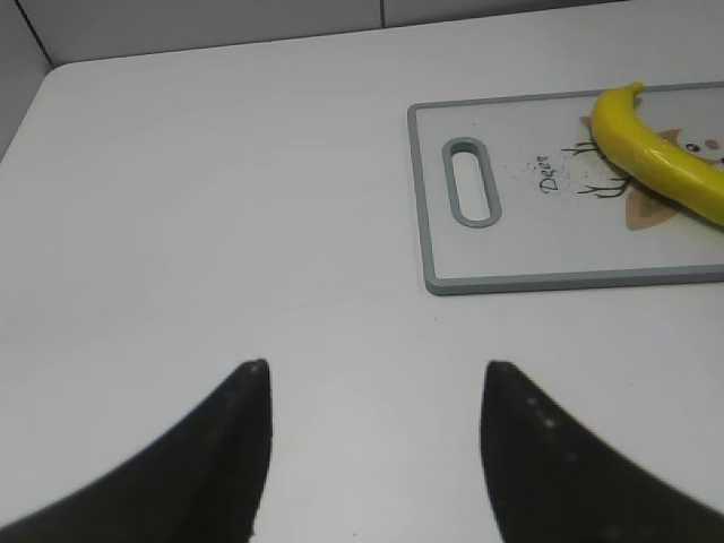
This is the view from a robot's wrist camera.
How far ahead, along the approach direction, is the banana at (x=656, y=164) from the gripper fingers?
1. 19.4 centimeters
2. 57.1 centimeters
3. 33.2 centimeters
3
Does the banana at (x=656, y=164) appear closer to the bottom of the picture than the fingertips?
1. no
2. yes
1
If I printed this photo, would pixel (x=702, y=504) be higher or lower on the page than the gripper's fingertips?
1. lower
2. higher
1
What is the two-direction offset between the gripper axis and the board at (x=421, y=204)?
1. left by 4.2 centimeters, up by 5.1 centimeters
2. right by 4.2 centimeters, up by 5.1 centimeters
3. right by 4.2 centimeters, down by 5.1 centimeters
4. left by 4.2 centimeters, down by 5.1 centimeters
3
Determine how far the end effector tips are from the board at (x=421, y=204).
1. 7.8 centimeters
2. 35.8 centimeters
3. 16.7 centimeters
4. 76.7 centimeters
2
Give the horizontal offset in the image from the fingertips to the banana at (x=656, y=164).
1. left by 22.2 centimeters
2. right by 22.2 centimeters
2
